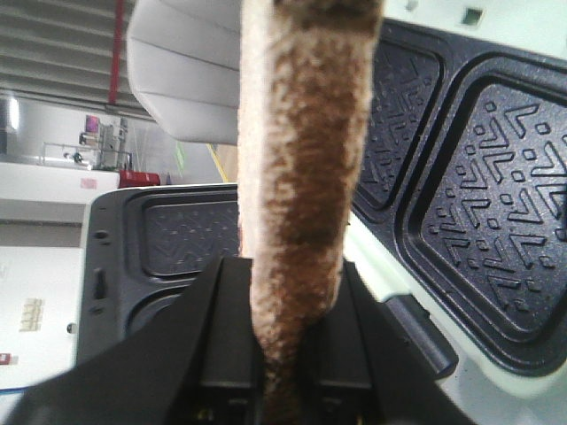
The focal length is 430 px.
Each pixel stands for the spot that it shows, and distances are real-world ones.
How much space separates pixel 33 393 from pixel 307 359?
0.143 feet

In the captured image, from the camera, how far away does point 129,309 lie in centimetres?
23.5

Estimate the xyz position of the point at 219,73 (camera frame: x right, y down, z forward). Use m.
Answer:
(-0.208, -0.384, 1.396)

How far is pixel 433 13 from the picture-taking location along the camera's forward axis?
10.70 inches

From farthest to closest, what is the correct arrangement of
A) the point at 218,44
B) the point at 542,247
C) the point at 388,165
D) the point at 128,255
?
the point at 218,44
the point at 388,165
the point at 128,255
the point at 542,247

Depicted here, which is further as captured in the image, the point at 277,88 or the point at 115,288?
the point at 115,288

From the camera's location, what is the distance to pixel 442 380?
228mm

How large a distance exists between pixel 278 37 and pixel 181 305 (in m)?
0.057

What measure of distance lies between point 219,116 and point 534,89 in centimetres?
124.7

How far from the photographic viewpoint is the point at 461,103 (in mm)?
248

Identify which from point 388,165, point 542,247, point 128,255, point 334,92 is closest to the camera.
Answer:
point 334,92

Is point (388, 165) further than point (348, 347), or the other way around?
point (388, 165)

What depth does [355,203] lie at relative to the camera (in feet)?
1.085

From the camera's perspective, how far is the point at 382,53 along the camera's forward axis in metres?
0.321

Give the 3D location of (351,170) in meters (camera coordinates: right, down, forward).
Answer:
(0.011, -0.004, 0.070)

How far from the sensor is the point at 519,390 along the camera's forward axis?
199mm

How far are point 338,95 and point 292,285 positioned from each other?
3.5 cm

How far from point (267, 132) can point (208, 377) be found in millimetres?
43

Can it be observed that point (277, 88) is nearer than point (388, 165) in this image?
Yes

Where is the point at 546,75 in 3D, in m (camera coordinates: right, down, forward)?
(0.121, -0.054, 0.203)

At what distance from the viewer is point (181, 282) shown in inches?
10.21

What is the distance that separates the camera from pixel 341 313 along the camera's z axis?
90 mm

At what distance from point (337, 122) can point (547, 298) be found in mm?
178
